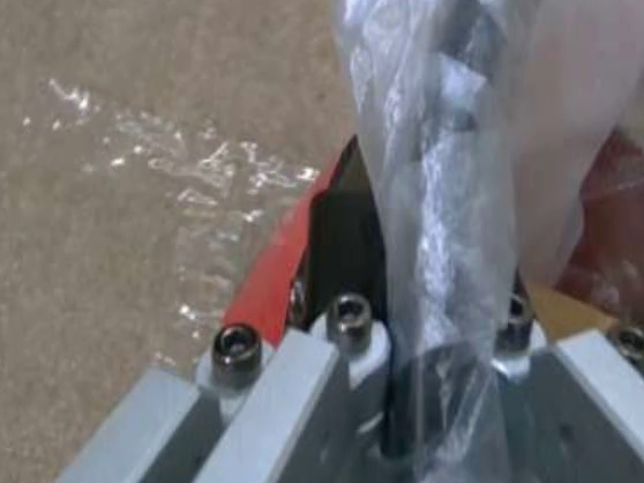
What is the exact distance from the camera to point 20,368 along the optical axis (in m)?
0.352

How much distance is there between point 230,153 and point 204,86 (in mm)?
44

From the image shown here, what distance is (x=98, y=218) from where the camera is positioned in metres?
0.383

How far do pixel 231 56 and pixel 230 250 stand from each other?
0.118 metres

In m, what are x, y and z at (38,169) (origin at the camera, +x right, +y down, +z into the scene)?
(-0.187, -0.037, 0.378)

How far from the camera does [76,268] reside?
373 millimetres

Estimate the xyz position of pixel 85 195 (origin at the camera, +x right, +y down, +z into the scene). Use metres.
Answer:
(-0.158, -0.024, 0.384)

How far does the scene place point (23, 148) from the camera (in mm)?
378

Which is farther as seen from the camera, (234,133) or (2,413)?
(234,133)

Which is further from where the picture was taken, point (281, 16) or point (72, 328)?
point (281, 16)

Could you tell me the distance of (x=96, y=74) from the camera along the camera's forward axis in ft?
1.320

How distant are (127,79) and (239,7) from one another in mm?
100

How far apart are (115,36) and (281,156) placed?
13.8 cm

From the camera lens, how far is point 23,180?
0.374 meters

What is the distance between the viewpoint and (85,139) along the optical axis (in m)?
0.391

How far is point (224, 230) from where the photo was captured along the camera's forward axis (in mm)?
408

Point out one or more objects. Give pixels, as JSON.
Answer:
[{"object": "red wall", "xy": [278, 283]}]

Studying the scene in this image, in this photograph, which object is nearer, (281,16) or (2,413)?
(2,413)
